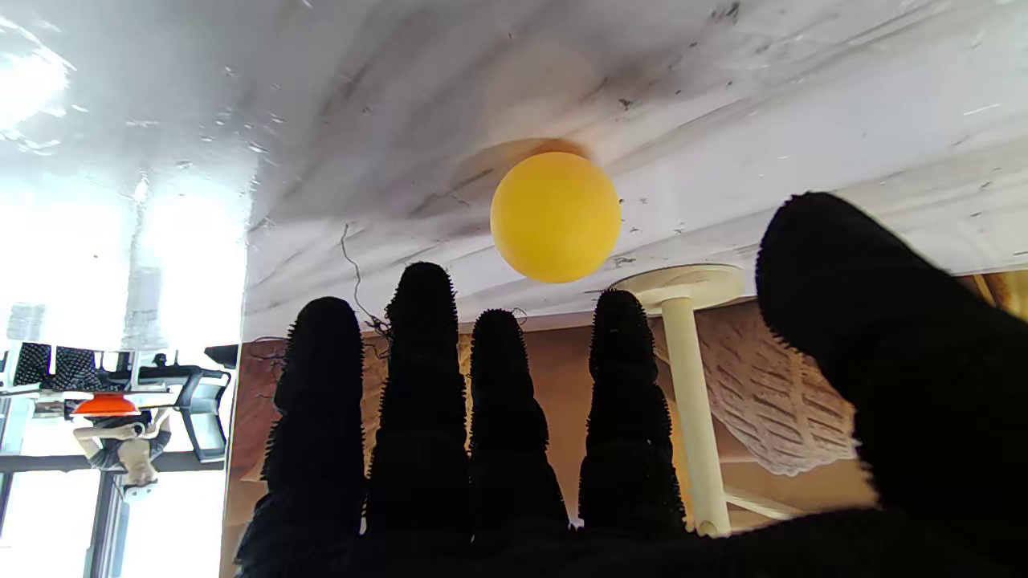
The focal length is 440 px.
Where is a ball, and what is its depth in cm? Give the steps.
Pixel: (555, 213)
Opposite edges: (549, 153), (560, 282)
Apparent size = √((560 − 549)² + (282 − 153)²) = 129 px
Physical size ≈ 3.7 cm
Distance from the camera = focal length × physical size ÷ apparent size = 440 × 3.7 ÷ 129 = 12.6 cm
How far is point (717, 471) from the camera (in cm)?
26.7
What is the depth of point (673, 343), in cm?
29.2
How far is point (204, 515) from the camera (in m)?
2.97
